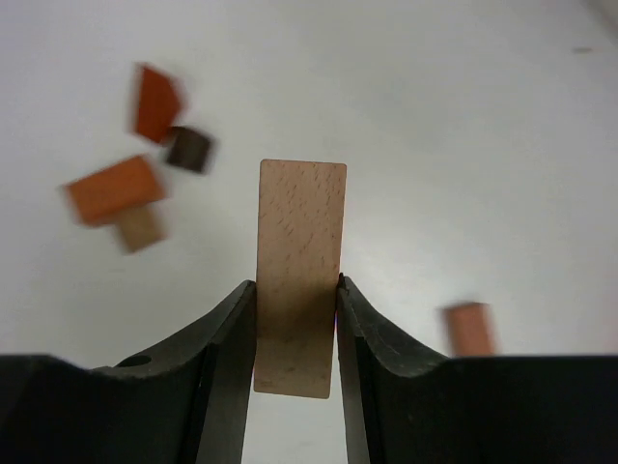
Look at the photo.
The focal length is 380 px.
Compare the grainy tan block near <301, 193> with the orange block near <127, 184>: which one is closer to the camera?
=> grainy tan block
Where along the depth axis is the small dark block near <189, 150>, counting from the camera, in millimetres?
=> 292
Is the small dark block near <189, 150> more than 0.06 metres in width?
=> Nope.
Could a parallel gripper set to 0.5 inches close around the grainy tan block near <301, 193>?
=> Nope.
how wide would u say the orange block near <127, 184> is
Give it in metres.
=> 0.030
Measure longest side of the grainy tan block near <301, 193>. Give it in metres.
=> 0.090
